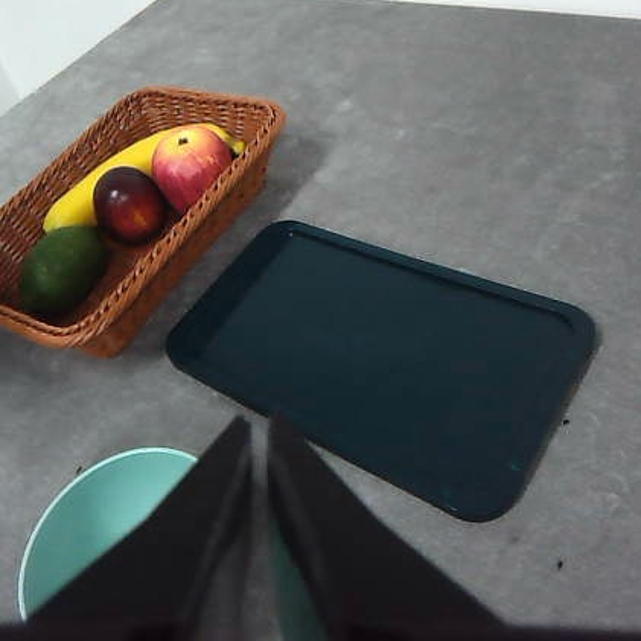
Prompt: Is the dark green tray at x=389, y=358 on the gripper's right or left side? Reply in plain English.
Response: Relative to the end effector, the dark green tray at x=389, y=358 falls on the right.

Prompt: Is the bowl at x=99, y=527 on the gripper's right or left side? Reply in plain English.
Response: Relative to the end effector, the bowl at x=99, y=527 falls on the left.

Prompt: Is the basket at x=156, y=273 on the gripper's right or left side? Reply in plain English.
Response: Relative to the end effector, the basket at x=156, y=273 falls on the left.

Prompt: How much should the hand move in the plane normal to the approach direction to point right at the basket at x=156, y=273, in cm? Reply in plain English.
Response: Aligning the claw with the basket at x=156, y=273 in the gripper's own frame takes 7.4 centimetres left and 11.1 centimetres down.

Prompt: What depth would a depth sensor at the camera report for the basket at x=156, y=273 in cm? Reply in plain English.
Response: The picture puts the basket at x=156, y=273 at a depth of 50.5 centimetres.

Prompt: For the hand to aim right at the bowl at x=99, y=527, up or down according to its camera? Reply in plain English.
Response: In the wrist camera image, pointing straight at the bowl at x=99, y=527 requires the gripper to move down.

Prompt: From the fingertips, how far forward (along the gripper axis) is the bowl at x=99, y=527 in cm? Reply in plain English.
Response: The along-axis distance from the fingertips to the bowl at x=99, y=527 works out to 22.0 centimetres.

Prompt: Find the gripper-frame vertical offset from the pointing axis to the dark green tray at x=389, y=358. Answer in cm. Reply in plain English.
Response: The TCP, moving up or down in gripper coordinates to center on the dark green tray at x=389, y=358, needs to go 14.9 centimetres down.

